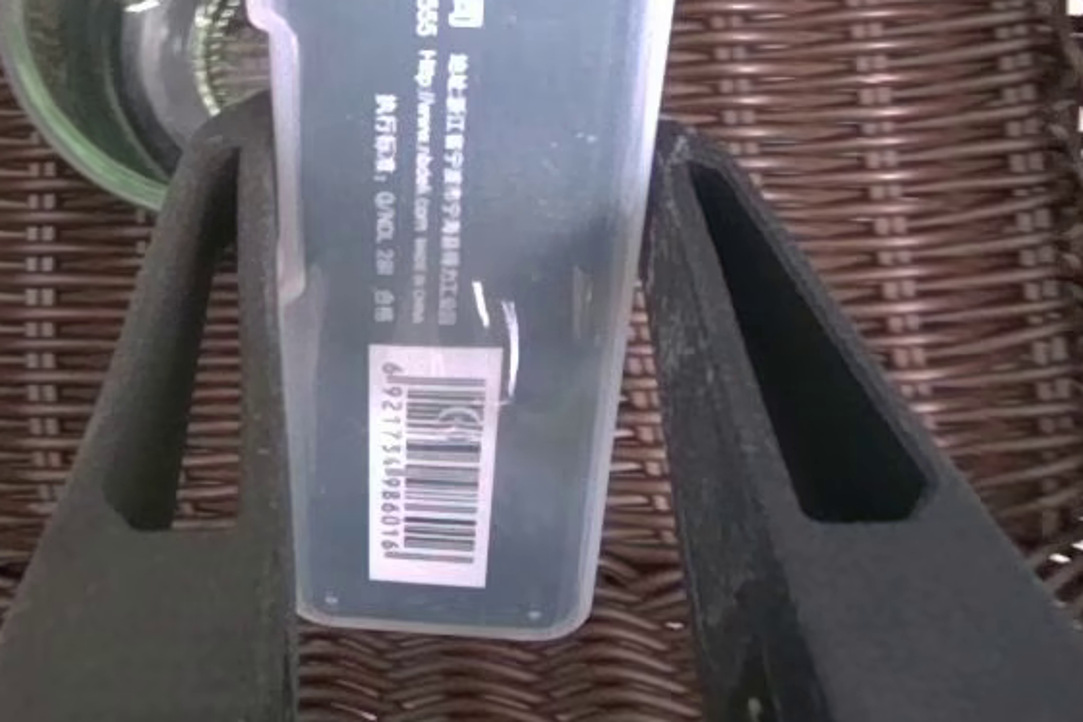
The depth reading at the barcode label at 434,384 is 15 centimetres.
